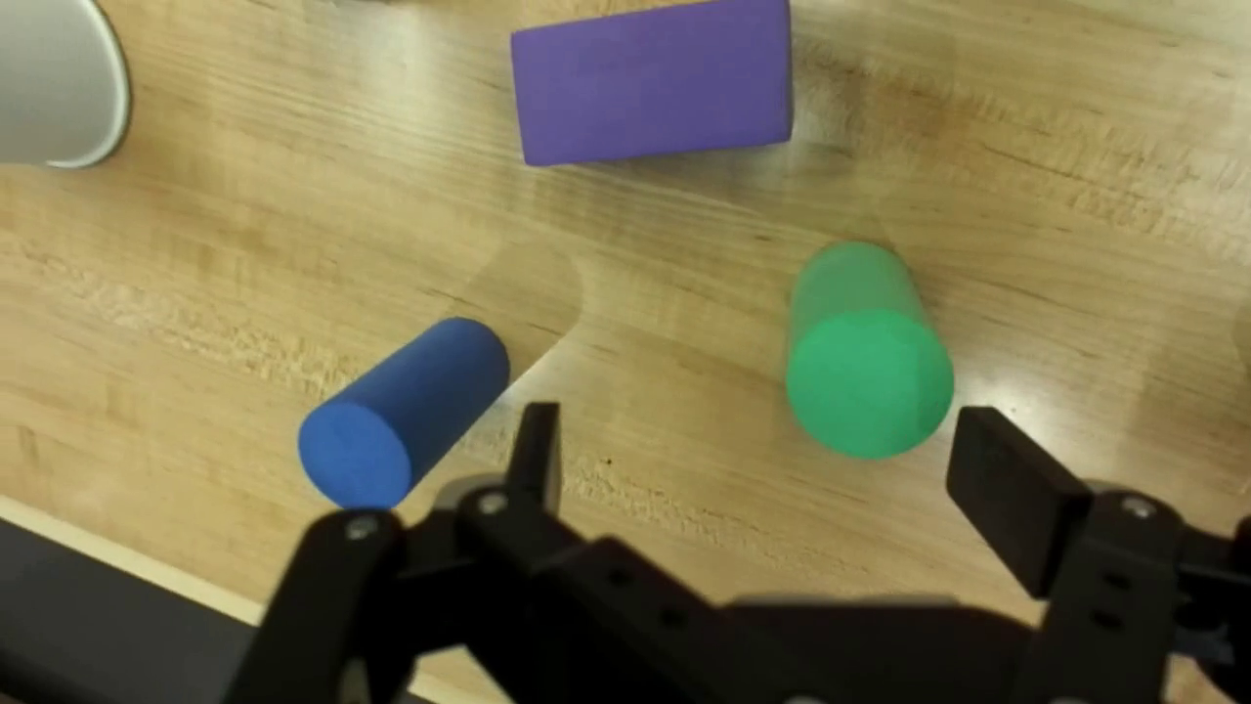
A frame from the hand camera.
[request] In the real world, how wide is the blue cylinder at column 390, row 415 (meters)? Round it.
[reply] 0.04 m.
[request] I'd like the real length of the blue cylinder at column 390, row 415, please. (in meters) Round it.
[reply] 0.08 m.
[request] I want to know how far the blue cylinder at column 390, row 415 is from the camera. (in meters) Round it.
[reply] 0.21 m.
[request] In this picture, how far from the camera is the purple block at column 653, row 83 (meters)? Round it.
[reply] 0.19 m.
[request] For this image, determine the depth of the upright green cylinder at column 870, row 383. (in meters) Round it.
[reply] 0.17 m.
